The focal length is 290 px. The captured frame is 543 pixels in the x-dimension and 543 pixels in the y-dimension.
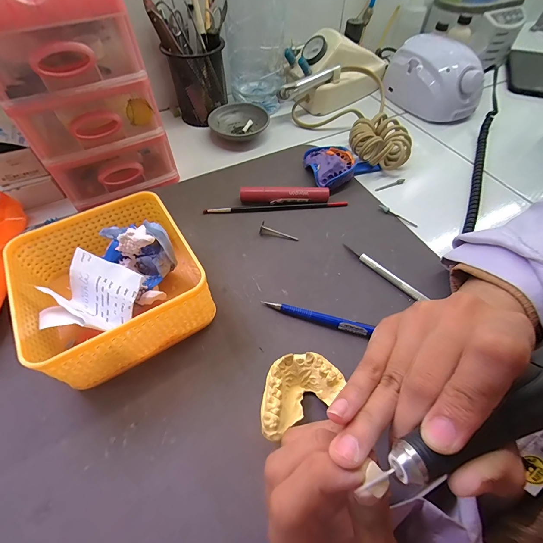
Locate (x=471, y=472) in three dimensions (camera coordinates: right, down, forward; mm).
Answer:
(73, 73, 107)

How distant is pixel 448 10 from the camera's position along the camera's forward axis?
52.6 cm

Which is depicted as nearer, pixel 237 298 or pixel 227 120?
pixel 237 298

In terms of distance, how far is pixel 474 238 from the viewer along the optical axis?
267 millimetres

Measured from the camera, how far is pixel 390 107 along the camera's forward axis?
518mm

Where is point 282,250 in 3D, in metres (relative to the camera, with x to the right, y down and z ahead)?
(0.012, -0.023, 0.321)

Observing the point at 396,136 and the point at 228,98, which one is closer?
the point at 396,136

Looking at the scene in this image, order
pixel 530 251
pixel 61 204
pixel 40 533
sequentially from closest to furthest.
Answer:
pixel 40 533 → pixel 530 251 → pixel 61 204

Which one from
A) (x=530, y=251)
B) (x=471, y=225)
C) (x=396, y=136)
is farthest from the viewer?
(x=396, y=136)

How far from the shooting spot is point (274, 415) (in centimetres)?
20.3

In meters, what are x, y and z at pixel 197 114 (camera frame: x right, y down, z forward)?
(-0.115, -0.243, 0.456)

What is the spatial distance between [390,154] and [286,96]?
0.171m

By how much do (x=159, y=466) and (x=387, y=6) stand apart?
821 mm

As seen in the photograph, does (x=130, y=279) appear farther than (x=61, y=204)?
No

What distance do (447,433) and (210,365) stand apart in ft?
0.607

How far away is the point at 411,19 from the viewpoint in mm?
567

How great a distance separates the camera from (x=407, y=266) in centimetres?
31.1

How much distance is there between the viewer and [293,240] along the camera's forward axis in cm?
32.6

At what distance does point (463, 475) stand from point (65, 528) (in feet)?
0.773

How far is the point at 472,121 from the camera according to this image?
1.604ft

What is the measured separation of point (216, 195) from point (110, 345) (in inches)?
8.85

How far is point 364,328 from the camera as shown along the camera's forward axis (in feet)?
0.842

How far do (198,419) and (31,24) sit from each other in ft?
1.094
